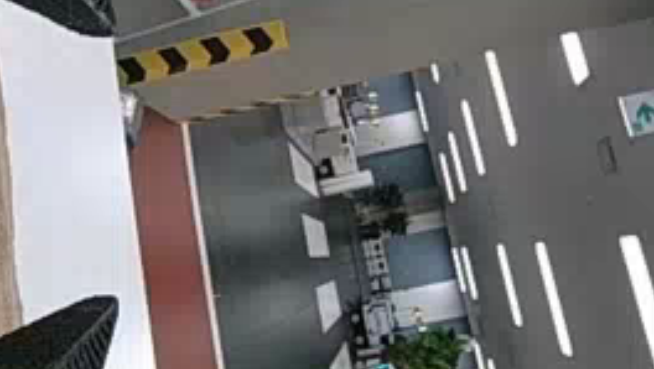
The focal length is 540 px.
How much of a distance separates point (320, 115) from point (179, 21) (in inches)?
210.56

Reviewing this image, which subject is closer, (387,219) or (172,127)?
(172,127)

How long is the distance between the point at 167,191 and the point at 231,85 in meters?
0.70

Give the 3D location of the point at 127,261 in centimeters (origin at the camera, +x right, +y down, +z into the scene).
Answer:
(-19.7, 7.6, 53.3)

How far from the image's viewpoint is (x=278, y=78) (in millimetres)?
2639

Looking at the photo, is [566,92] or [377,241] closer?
[566,92]

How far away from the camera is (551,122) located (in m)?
4.94

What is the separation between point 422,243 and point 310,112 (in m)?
4.31

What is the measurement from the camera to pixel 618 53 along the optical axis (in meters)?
3.37

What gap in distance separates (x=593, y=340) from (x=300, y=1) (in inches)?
178.64

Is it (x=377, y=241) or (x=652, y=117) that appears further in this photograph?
(x=377, y=241)

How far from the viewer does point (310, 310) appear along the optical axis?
6077 mm

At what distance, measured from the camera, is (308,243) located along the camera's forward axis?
679.4 cm

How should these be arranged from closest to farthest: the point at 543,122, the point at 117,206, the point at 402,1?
the point at 117,206 → the point at 402,1 → the point at 543,122

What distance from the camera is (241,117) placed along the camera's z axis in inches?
193.28

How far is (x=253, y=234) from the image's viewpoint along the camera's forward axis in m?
4.41

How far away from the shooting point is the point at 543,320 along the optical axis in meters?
6.87

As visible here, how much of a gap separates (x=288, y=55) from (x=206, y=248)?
1407 millimetres

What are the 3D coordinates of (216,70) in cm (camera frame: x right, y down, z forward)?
(-49.7, -51.5, 241.0)

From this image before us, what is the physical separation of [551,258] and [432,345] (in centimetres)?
346.8

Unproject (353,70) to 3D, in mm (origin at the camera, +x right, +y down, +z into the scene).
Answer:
(133, -584, 2735)

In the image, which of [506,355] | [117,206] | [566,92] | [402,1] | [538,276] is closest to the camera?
[117,206]

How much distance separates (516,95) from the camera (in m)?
5.92
